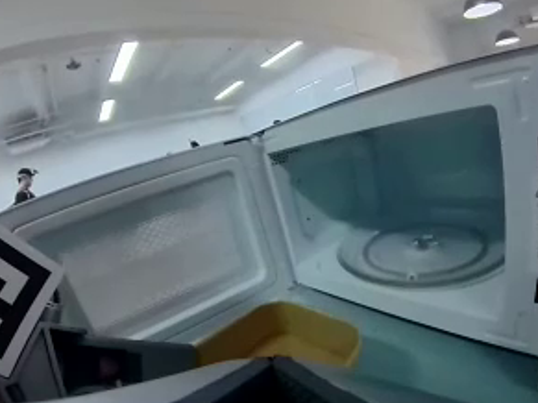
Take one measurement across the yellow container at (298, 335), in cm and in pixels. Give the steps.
True size: about 12.5 cm
Opposite edges: (215, 334), (357, 334)
Size in pixels = 357 - 215 = 142 px
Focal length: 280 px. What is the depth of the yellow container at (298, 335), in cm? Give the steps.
Depth = focal length * true size / size in pixels = 280 * 12.5 / 142 = 24.6 cm
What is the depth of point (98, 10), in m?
1.525
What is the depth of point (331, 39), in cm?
296.8
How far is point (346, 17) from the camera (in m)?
3.074
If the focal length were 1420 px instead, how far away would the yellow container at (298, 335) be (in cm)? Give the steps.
Depth = focal length * true size / size in pixels = 1420 * 12.5 / 142 = 125.0 cm
